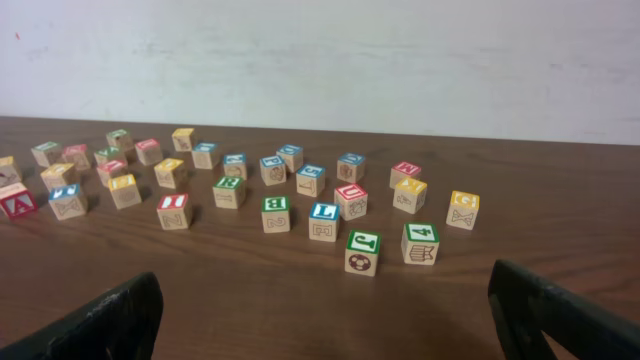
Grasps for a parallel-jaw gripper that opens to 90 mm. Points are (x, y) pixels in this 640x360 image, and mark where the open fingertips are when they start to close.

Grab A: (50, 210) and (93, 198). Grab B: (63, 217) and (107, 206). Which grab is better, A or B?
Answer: A

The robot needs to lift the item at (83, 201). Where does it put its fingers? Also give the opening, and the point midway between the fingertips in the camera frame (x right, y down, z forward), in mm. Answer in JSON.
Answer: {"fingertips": [[47, 213], [97, 201]], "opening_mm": 54, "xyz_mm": [-308, 37, 406]}

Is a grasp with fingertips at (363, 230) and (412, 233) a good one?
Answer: No

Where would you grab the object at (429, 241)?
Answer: [[391, 248], [444, 252]]

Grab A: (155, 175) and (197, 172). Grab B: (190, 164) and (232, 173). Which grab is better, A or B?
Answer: A

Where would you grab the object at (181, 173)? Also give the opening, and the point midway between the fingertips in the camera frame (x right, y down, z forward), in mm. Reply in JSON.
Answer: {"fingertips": [[152, 177], [193, 181]], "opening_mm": 67, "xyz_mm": [-206, 1, 463]}

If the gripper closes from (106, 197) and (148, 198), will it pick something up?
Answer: Yes

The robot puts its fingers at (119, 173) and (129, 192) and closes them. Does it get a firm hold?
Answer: No

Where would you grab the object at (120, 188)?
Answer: [[105, 203], [148, 191]]

